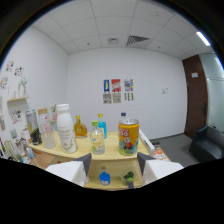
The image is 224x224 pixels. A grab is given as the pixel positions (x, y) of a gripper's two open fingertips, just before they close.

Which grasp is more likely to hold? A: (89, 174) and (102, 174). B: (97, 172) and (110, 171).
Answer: B

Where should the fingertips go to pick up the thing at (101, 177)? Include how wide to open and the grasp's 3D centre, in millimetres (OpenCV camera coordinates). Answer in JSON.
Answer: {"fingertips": [[97, 175], [111, 172]], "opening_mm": 53, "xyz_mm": [-27, 217, 254]}

